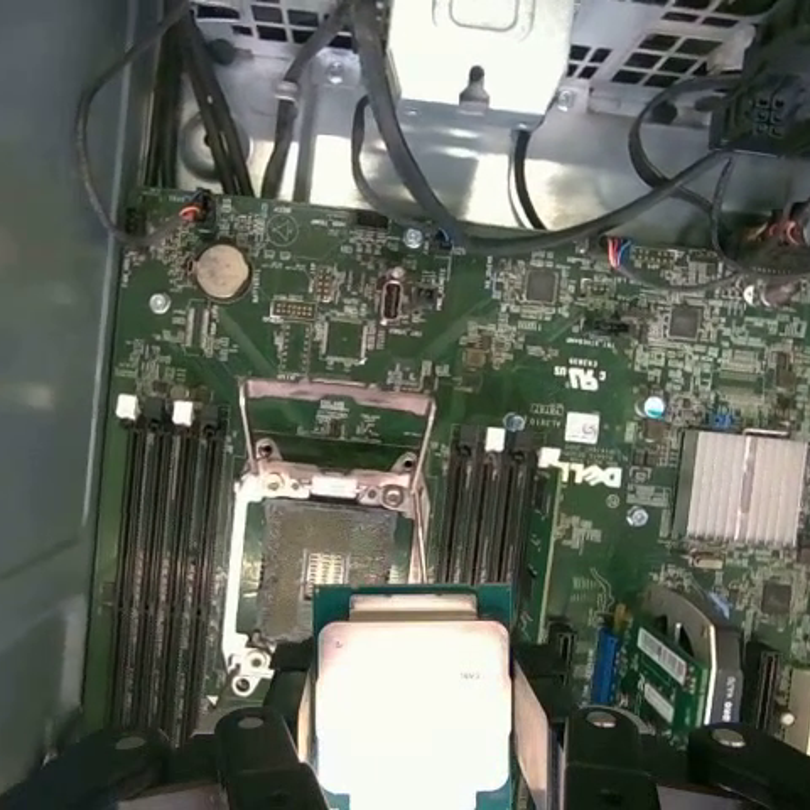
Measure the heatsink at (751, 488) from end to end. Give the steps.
Actual size ≈ 4.7 cm
Endpoints: (679, 482), (802, 493)
Size in pixels = √((802 - 679)² + (493 - 482)²) = 123 px
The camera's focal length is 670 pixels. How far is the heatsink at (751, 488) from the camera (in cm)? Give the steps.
Depth = focal length × actual size / size in pixels = 670 × 4.7 / 123 = 25.6 cm
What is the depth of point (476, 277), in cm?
26.4
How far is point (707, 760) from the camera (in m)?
0.098
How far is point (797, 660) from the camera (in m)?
0.273
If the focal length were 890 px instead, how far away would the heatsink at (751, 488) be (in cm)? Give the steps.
Depth = focal length × actual size / size in pixels = 890 × 4.7 / 123 = 34.0 cm
